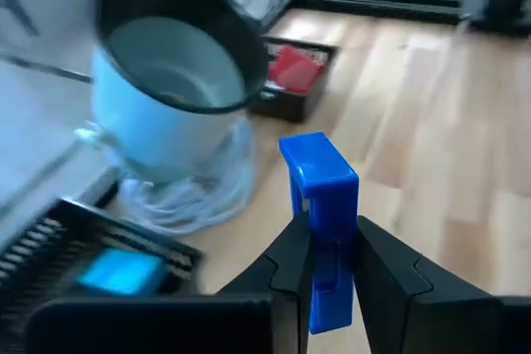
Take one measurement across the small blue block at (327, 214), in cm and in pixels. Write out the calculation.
True span ≈ 6.8 cm
Opposite edges: (314, 133), (346, 326)
Span in the image = √((346 - 314)² + (326 - 133)²) = 196 px
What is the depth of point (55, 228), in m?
0.265
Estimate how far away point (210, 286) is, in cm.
26.7
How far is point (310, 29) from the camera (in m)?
0.549
